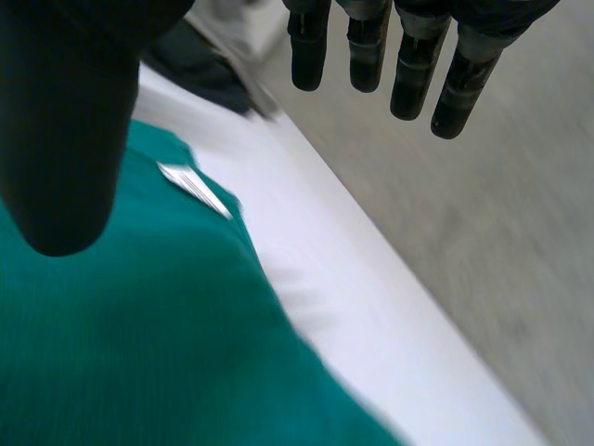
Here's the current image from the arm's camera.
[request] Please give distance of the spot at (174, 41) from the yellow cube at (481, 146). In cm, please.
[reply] yellow cube not found
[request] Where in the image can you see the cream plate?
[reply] not in this picture
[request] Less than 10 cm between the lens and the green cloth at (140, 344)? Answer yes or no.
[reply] no
